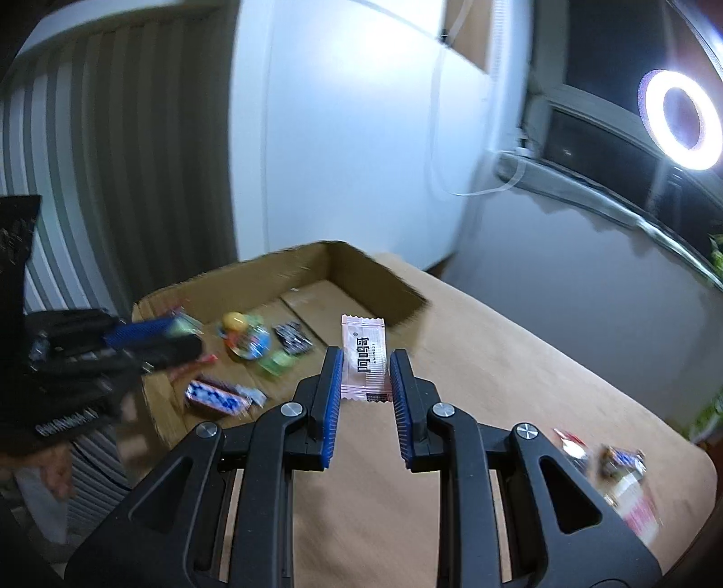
How far away from the viewer does the box at pixel (380, 272) sit?
=> The box at pixel (380, 272) sits about 31.4 centimetres away.
Please report the distance between the lens and the brown table at pixel (497, 385).
=> It's roughly 26.2 centimetres from the lens.
I'm checking: the point at (154, 448) further than 39 centimetres from the camera? Yes or no?
=> No.
Please tell me whether the point at (413, 223) or the point at (401, 511) is farther from the camera.
=> The point at (413, 223), it's more distant.
